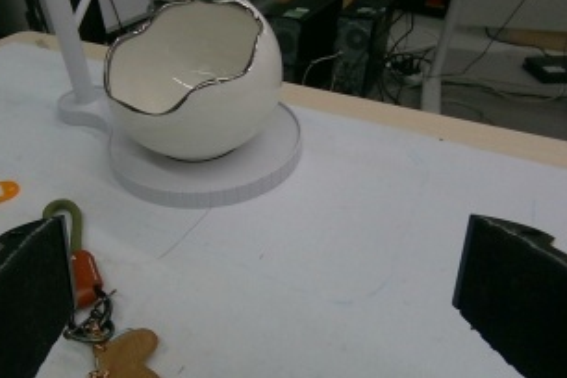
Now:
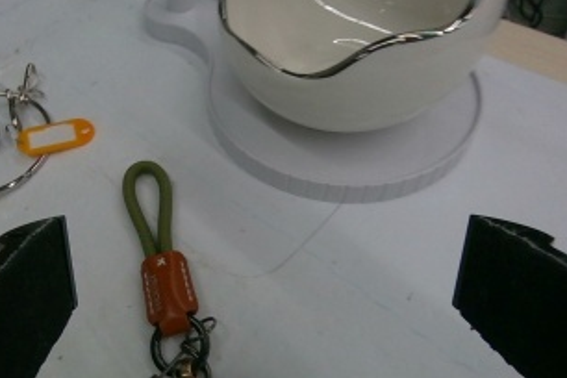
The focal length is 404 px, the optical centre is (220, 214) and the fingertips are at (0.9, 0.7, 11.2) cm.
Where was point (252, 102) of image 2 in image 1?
[140, 149]
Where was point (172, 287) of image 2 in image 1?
[82, 273]
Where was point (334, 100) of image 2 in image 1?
[185, 129]
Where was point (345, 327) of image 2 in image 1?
[215, 281]
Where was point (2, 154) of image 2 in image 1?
out of view
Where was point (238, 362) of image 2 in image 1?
[136, 318]
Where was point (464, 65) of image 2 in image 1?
[266, 101]
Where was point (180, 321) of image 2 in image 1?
[89, 297]
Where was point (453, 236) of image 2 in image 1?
[293, 215]
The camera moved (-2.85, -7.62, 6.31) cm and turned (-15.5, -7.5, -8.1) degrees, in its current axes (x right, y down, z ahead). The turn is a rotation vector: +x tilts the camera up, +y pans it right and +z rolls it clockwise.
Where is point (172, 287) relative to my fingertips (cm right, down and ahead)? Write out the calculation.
In image 1: (82, 273)
Lens distortion: small
With the camera's turn undone = (82, 273) rotated by (15.5, 7.5, 8.1) degrees = (140, 147)
Disparity in y = 147 - 287 = -140 px
Pixels from centre = 147 - 214 = -67 px
Depth = (focal length × move down - pixels from centre × move ahead) / disparity = (404 × (-7.62) - (-67) × 6.31) / (-140) = (-3078.48 - (-422.77)) / (-140) = -2655.71 / (-140) = 19.0 cm
Right of the camera = (x - centre x) × depth / focal length = (172 - 220) × 19.0 / 404 = -2.3 cm
Down from the camera = (y - centre y) × depth / focal length = (287 - 214) × 19.0 / 404 = 3.4 cm
Offset = (right, down, depth) - fingertips = (-2.3, 3.4, 19.0) - (0.9, 0.7, 11.2) = (-3.2, 2.7, 7.8) cm
If I closed now, would that point be between the fingertips? no
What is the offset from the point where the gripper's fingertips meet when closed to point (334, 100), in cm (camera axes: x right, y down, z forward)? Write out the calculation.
In image 1: (185, 129)
Lens distortion: small
With the camera's turn undone = (185, 129) rotated by (15.5, 7.5, 8.1) degrees = (259, 4)
Disparity in y = 4 - 100 = -96 px
Pixels from centre = 4 - 214 = -210 px
Depth = (focal length × move down - pixels from centre × move ahead) / disparity = (404 × (-7.62) - (-210) × 6.31) / (-96) = (-3078.48 - (-1325.1)) / (-96) = -1753.38 / (-96) = 18.3 cm
Right of the camera = (x - centre x) × depth / focal length = (334 - 220) × 18.3 / 404 = 5.2 cm
Down from the camera = (y - centre y) × depth / focal length = (100 - 214) × 18.3 / 404 = -5.2 cm
Offset = (right, down, depth) - fingertips = (5.2, -5.2, 18.3) - (0.9, 0.7, 11.2) = (4.3, -5.9, 7.1) cm
If I closed now, would that point be between the fingertips? no
